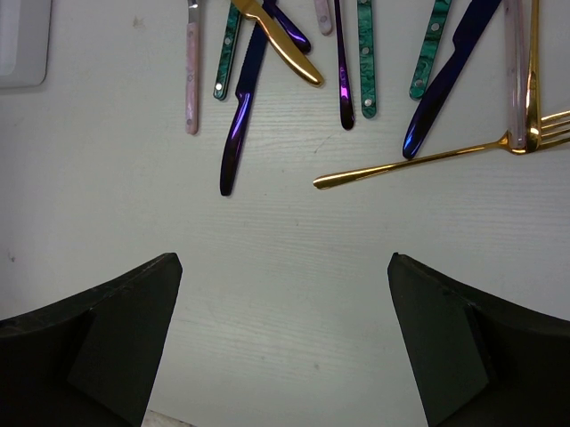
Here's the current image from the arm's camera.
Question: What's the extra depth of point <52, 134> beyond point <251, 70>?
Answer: Estimated 108 mm.

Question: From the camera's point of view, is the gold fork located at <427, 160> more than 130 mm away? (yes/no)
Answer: yes

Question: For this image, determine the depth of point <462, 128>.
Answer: Around 276 mm.

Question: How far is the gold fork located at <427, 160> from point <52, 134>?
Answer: 453 mm or so.

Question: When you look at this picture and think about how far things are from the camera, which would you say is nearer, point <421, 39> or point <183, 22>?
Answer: It's point <421, 39>.

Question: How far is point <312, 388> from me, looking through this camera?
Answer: Estimated at 316 mm.

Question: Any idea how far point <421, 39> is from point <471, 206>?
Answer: 144 mm

